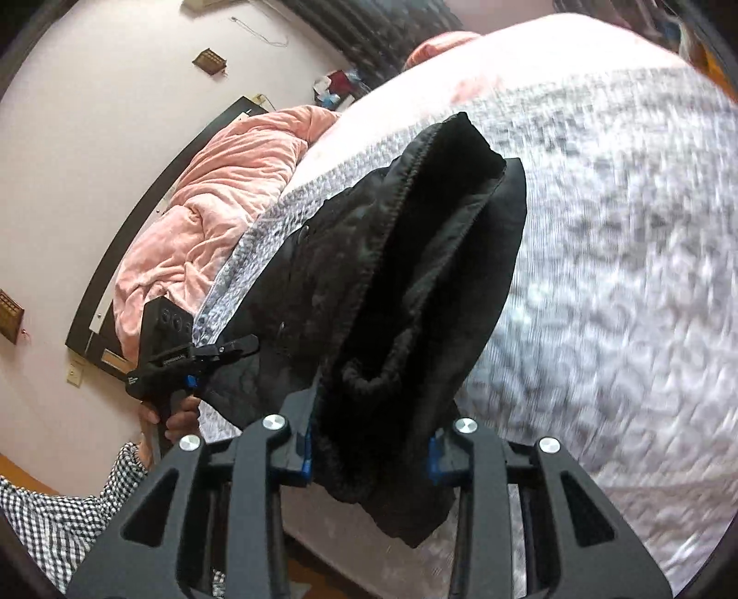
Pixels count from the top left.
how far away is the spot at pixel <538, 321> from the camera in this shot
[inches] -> 8.1 in
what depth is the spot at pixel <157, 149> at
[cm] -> 116.4 cm
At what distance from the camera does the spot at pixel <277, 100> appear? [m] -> 1.721 m
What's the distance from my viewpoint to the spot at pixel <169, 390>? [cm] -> 25.2 cm
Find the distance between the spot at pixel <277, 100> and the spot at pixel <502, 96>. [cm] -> 204.5 cm
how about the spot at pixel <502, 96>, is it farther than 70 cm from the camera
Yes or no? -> no
